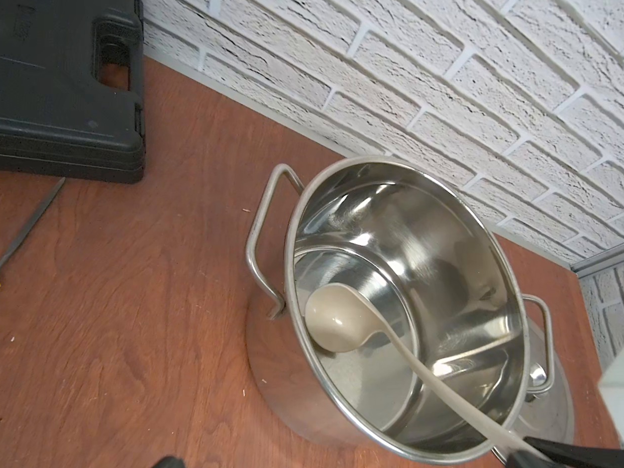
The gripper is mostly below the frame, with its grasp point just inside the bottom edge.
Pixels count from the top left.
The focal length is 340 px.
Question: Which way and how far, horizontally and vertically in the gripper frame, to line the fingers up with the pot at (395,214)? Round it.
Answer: Right by 6 cm / down by 3 cm.

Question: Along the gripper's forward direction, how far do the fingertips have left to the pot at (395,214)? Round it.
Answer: Around 32 cm.

